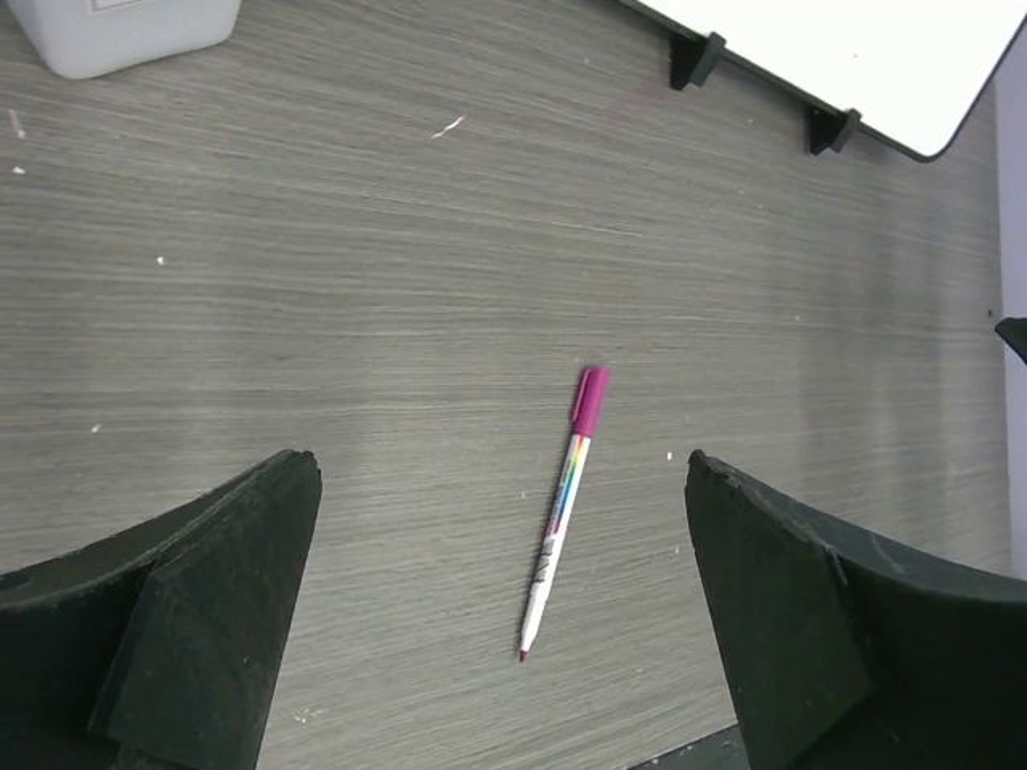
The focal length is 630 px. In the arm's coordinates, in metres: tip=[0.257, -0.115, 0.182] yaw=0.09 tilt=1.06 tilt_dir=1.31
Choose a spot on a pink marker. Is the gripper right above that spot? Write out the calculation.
Pink marker: at (597, 377)
Going straight down, the gripper lands at: (315, 454)
Error right in the picture ≈ 0.159 m
Error up in the picture ≈ 0.043 m
Picture right, in the arm's axes = (cos(yaw), sin(yaw)) = (cos(0.09), sin(0.09)) = (0.996, 0.090)
Picture up, in the arm's axes = (-sin(yaw), cos(yaw)) = (-0.090, 0.996)
Move = error right × picture right + error up × picture up = 0.159 × (0.996, 0.090) + 0.043 × (-0.090, 0.996) = (0.154, 0.057) m
Goal = tip + move = (0.257, -0.115) + (0.154, 0.057) = (0.411, -0.058) m
Length of the move = √(0.154² + 0.057²) = 0.164 m
Lined up (within 0.02 m)? 0.164 ≥ 0.02, so no
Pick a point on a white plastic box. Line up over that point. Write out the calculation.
White plastic box: at (87, 39)
Going straight down, the gripper lands at: (315, 454)
Error right in the picture ≈ -0.094 m
Error up in the picture ≈ 0.147 m
Picture right, in the arm's axes = (cos(yaw), sin(yaw)) = (cos(0.09), sin(0.09)) = (0.996, 0.090)
Picture up, in the arm's axes = (-sin(yaw), cos(yaw)) = (-0.090, 0.996)
Move = error right × picture right + error up × picture up = -0.094 × (0.996, 0.090) + 0.147 × (-0.090, 0.996) = (-0.107, 0.138) m
Goal = tip + move = (0.257, -0.115) + (-0.107, 0.138) = (0.150, 0.023) m
Length of the move = √((-0.107)² + 0.138²) = 0.175 m
Already lined up (within 0.02 m)? 0.175 ≥ 0.02, so no
